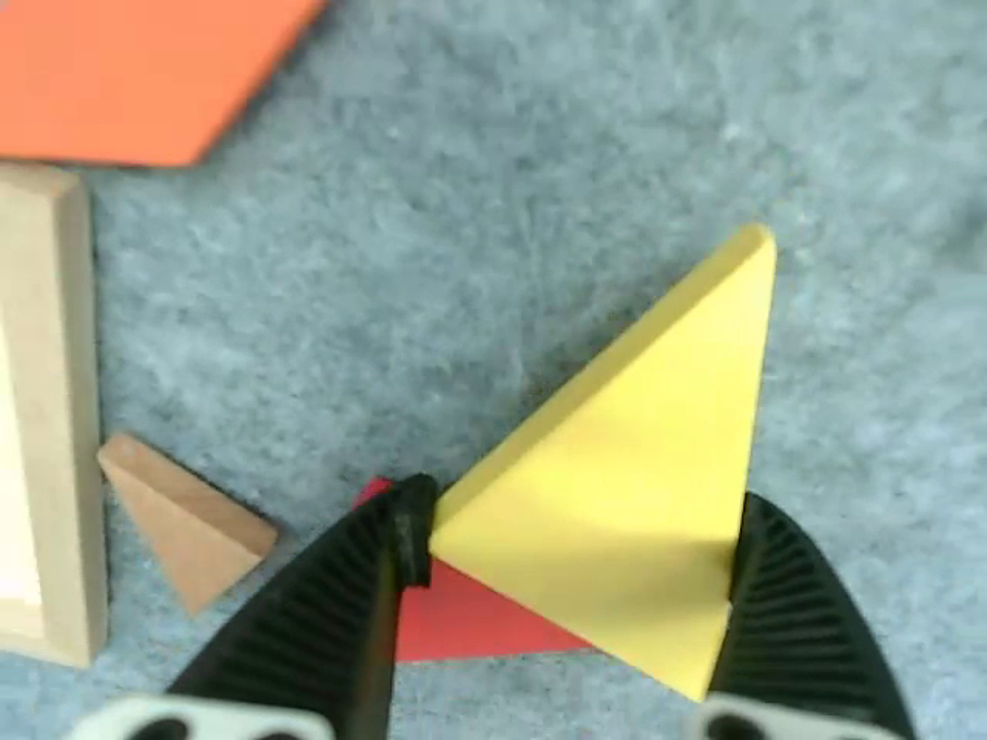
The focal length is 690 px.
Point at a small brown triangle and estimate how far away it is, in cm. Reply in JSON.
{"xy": [187, 532], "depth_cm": 13.2}
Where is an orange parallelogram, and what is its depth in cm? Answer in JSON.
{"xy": [141, 70], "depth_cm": 8.3}
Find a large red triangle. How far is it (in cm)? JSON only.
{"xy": [464, 622], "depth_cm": 14.3}
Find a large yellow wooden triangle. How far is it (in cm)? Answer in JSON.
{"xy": [648, 433], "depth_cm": 10.0}
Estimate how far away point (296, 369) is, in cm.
12.0
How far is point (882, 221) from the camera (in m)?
0.098
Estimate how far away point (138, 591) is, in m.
0.159
